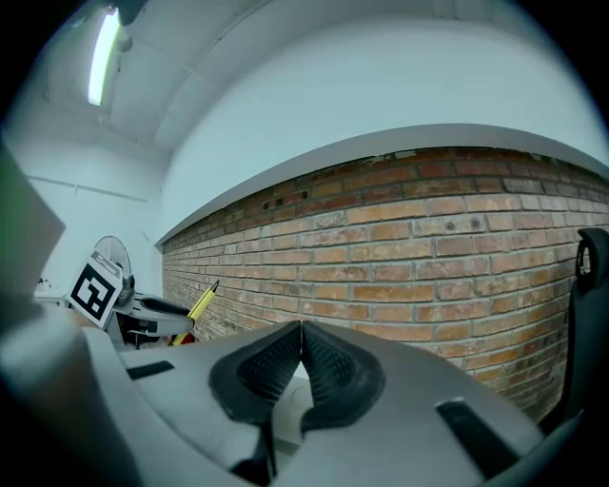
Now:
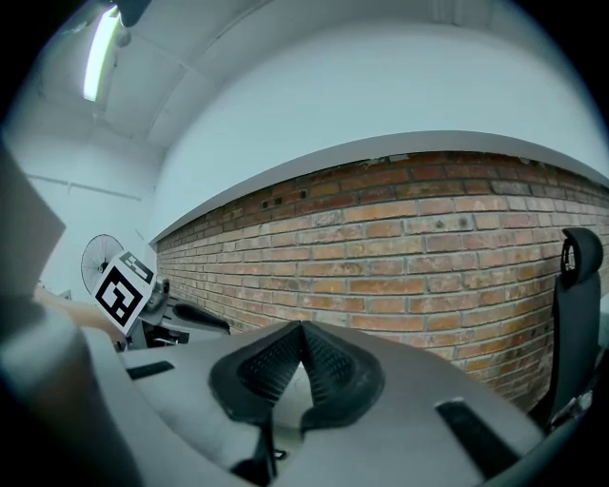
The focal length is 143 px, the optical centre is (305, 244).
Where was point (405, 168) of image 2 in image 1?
[412, 165]
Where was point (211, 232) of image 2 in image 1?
[214, 234]
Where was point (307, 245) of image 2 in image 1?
[309, 248]
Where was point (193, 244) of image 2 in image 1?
[196, 246]
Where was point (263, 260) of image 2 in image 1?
[263, 263]
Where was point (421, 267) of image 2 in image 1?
[430, 273]
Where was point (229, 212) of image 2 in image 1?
[231, 214]
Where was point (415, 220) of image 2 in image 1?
[424, 221]
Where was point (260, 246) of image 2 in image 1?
[260, 249]
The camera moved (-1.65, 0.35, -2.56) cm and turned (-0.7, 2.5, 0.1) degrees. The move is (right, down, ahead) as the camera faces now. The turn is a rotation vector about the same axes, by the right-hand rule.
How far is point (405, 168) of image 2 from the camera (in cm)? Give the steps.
Match in image 1: (412, 165)
Lens distortion: too large to triangulate
Depth ~ 37.7 cm
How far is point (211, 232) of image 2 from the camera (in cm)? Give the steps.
Match in image 1: (214, 234)
Lens distortion: too large to triangulate
Depth ~ 80.2 cm
